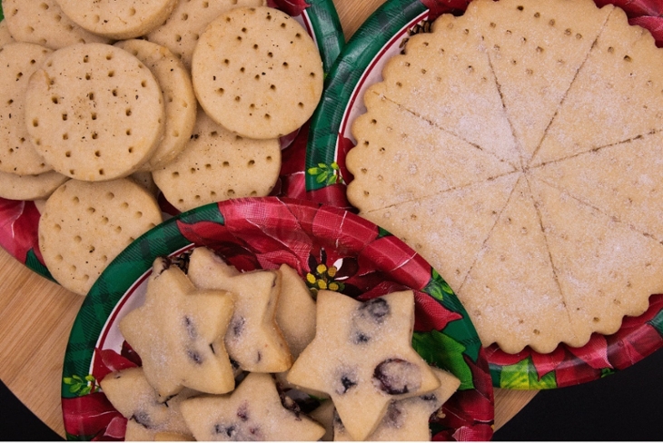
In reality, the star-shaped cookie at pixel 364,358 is 66 millimeters wide.
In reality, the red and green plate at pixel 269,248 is 187 millimeters wide.
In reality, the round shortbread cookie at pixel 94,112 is 69 millimeters wide.
